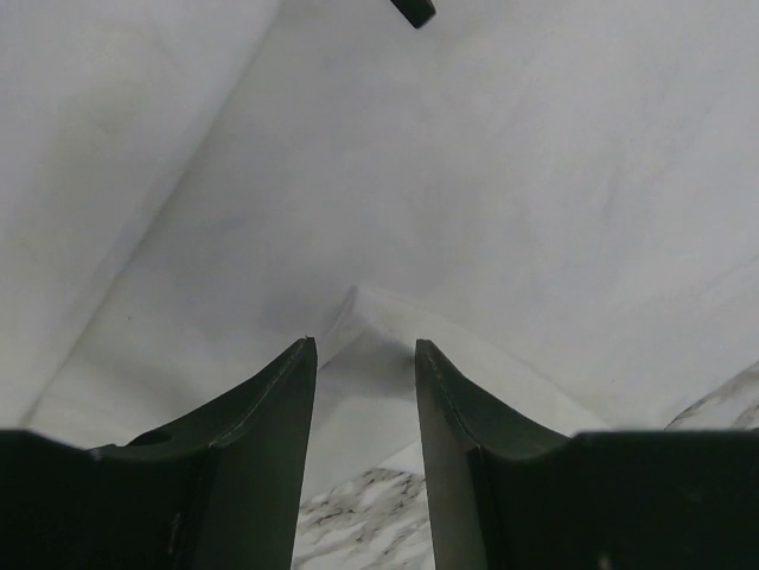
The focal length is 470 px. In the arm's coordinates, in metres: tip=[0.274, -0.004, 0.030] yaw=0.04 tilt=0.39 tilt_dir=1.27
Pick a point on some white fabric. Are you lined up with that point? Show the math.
White fabric: pixel (515, 183)
Spot straight below the gripper: (359, 326)
Error right in the image ≈ 0.049 m
Error up in the image ≈ 0.048 m
Image right, in the arm's axes = (cos(yaw), sin(yaw)) = (cos(0.04), sin(0.04)) = (0.999, 0.040)
Image up, in the arm's axes = (-sin(yaw), cos(yaw)) = (-0.040, 0.999)
Move = error right × image right + error up × image up = 0.049 × (0.999, 0.040) + 0.048 × (-0.040, 0.999) = (0.047, 0.050) m
Target = tip + move = (0.274, -0.004) + (0.047, 0.050) = (0.321, 0.046) m
Distance to move = √(0.047² + 0.050²) = 0.069 m
Lined up (within 0.02 m)? 0.069 ≥ 0.02, so no
